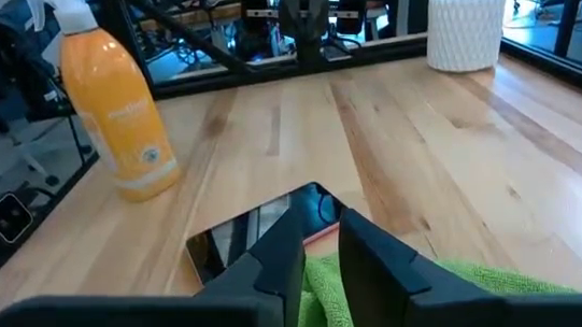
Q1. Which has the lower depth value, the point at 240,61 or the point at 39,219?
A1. the point at 39,219

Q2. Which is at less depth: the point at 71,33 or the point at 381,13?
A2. the point at 71,33

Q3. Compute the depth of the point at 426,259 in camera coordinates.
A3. approx. 72 mm

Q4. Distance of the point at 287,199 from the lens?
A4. approx. 377 mm

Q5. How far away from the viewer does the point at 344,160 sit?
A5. approx. 419 mm

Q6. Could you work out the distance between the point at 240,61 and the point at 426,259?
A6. approx. 727 mm

